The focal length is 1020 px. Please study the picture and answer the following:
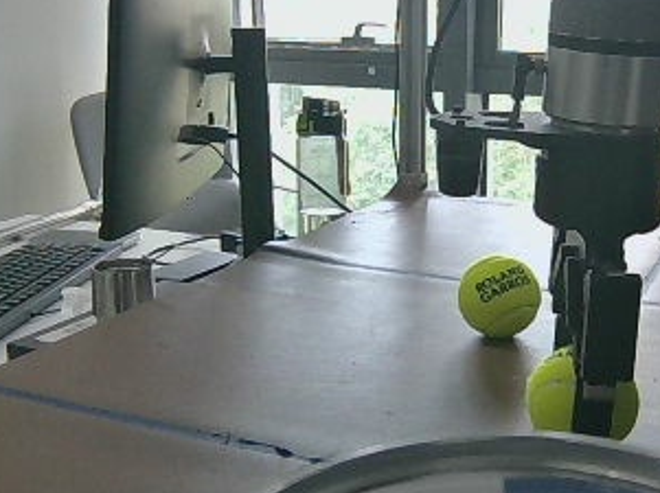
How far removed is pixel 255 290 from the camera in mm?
971

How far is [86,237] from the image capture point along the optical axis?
1557 mm

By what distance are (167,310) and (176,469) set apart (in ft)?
1.035

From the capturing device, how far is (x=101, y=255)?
144.1cm

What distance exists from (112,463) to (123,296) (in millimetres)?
353

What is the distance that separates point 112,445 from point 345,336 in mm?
246

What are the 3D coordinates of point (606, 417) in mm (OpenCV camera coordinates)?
(153, 95, 560)

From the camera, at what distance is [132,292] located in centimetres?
96.7

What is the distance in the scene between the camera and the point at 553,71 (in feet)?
1.693

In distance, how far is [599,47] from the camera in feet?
1.610

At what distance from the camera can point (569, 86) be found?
0.506 metres

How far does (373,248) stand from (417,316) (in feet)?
0.784

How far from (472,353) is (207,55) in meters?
0.619

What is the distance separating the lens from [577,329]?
1.765 feet

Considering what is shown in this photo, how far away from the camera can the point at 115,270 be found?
970 mm

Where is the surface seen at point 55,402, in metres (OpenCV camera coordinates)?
(-0.184, 0.105, 0.717)

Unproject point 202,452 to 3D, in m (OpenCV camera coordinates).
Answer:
(-0.076, 0.125, 0.635)
